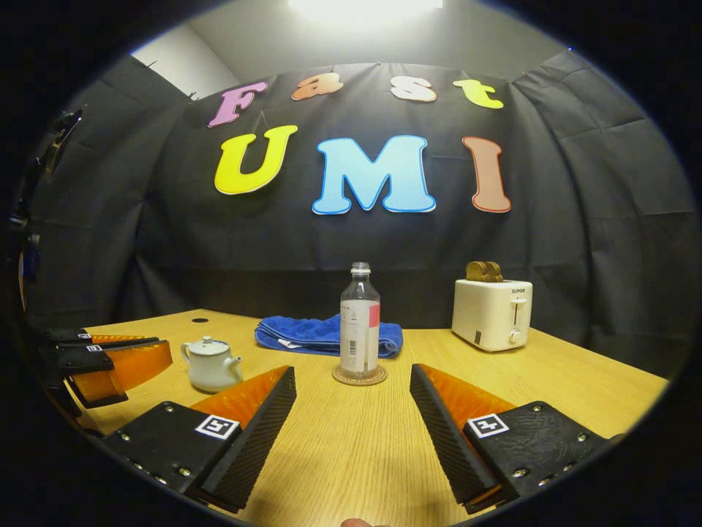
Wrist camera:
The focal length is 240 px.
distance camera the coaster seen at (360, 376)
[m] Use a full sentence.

In camera coordinates, the coaster seen at (360, 376) has a depth of 0.313 m.

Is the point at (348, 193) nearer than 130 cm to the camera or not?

yep

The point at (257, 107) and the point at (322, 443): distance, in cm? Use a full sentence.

The actual distance between the point at (257, 107) and the point at (322, 443) is close to 114.9 cm.

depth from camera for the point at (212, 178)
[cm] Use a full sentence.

The point at (212, 178) lies at roughly 70.2 cm from the camera.

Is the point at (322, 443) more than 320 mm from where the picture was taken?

nope

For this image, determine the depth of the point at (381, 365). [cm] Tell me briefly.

The point at (381, 365) is at a depth of 36.5 cm.

